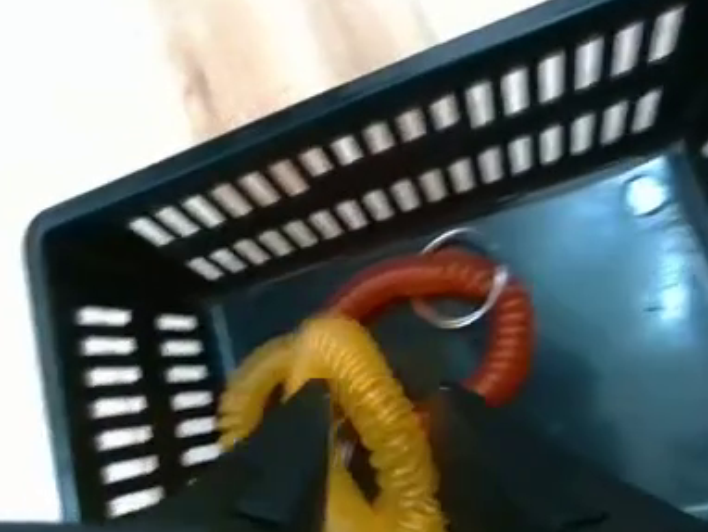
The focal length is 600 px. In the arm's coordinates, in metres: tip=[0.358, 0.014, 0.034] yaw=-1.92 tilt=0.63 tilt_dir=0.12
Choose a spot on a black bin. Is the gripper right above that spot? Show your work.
Black bin: pixel (653, 130)
Spot straight below the gripper: (388, 401)
Error right in the image ~ 0.057 m
Error up in the image ~ 0.061 m
Image right, in the arm's axes = (cos(yaw), sin(yaw)) = (cos(-1.92), sin(-1.92)) = (-0.342, -0.940)
Image up, in the arm's axes = (-sin(yaw), cos(yaw)) = (0.940, -0.342)
Move = error right * image right + error up * image up = 0.057 * (-0.342, -0.940) + 0.061 * (0.940, -0.342) = (0.038, -0.074) m
New position = tip + move = (0.358, 0.014) + (0.038, -0.074) = (0.396, -0.060) m
Distance to move = sqrt(0.038**2 + (-0.074)**2) = 0.083 m
Lined up (within 0.02 m)? 0.083 >= 0.02, so no
